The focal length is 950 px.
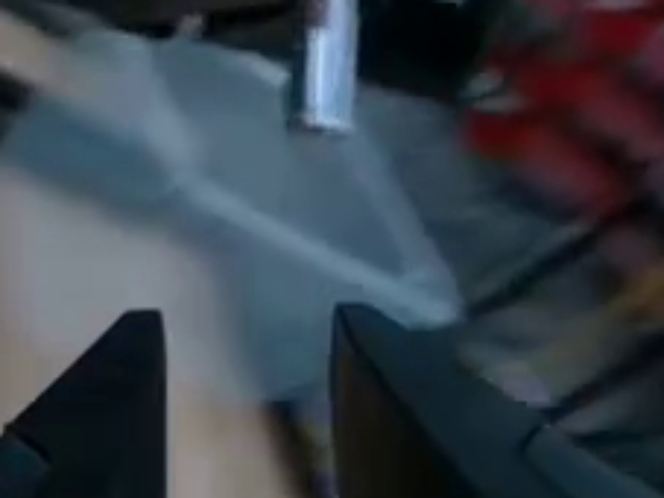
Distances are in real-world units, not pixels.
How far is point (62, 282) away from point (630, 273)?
122.31 inches

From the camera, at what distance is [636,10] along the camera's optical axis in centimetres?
389.9

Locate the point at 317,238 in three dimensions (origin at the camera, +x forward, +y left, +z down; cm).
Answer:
(67.3, 1.3, -0.8)

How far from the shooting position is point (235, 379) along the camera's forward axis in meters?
0.631

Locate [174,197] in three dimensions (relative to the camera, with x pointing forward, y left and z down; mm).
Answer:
(445, 75, -24)

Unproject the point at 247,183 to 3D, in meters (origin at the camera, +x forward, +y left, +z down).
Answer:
(0.715, 0.066, -0.050)

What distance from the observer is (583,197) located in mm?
3683

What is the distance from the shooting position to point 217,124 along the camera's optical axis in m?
0.659

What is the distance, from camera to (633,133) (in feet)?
12.004

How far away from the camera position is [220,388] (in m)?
0.638

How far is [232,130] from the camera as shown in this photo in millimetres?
668

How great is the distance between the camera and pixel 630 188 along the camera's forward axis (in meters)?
3.566

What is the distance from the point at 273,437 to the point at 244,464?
53mm

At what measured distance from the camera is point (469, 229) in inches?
154.40

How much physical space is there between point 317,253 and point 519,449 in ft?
1.422
